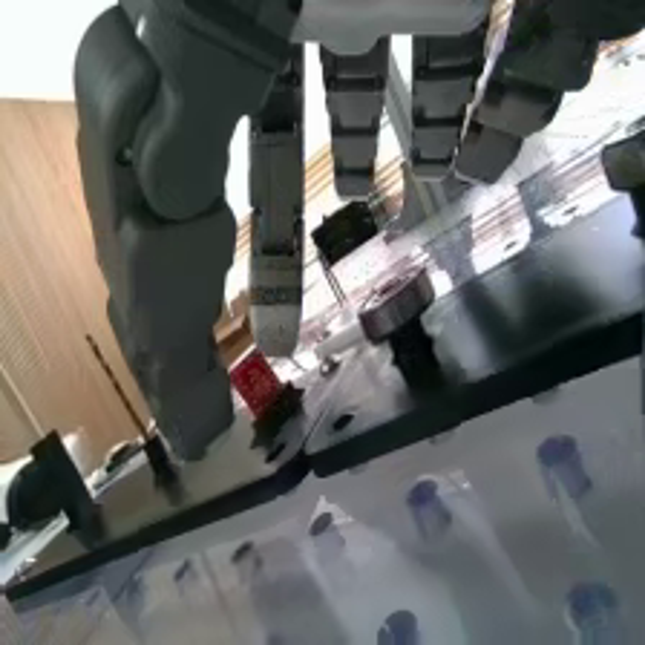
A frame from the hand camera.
### I'd like the distance from the camera to the round knob at (x=395, y=303).
1. 6.1 cm 2. 11.3 cm
2

### Is it more than 580 cm from the camera to the spot at pixel (x=53, y=289)?
1. No 2. Yes
1

### How far away does the small red board at (x=257, y=381) sit from the point where this was shot?
1. 15.1 cm 2. 1.6 cm 3. 7.1 cm 4. 3.4 cm
1

### Answer this for the image: the spot at pixel (x=177, y=597) closer to the camera than the spot at pixel (x=38, y=110)?
1. Yes 2. No
1

### Compare the depth of the spot at pixel (x=44, y=142) and the spot at pixel (x=312, y=467). Which is farther?
1. the spot at pixel (x=312, y=467) 2. the spot at pixel (x=44, y=142)
2

### What distance separates the spot at pixel (x=110, y=421) from the camera?
1. 137.9 cm 2. 270.1 cm 3. 529.1 cm 4. 70.4 cm
2

### how far between the round knob at (x=395, y=303) and the spot at pixel (x=312, y=467)
1. 6.5 cm 2. 4.4 cm 3. 3.0 cm
2

